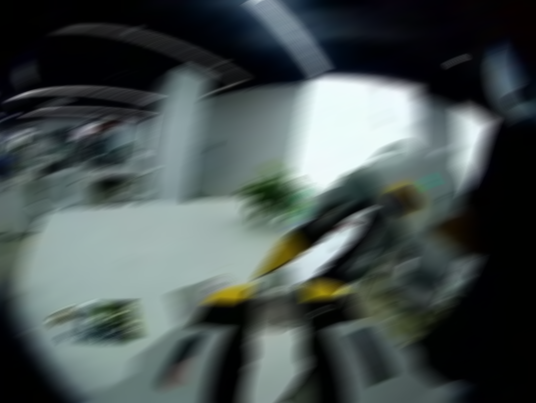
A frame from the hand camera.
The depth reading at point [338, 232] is 1.26 meters.
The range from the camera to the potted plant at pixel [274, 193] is 1.04 meters.
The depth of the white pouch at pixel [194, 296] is 0.21 meters.
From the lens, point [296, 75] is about 2.54 meters away.
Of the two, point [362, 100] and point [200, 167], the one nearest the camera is point [362, 100].
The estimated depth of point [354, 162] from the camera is 2.25 meters.
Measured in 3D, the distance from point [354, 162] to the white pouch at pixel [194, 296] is 2.49 meters.
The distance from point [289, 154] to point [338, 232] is 1.77 meters.
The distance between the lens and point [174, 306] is 0.33 meters.
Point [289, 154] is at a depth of 2.72 meters.
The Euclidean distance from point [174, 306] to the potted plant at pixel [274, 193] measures 0.81 meters.
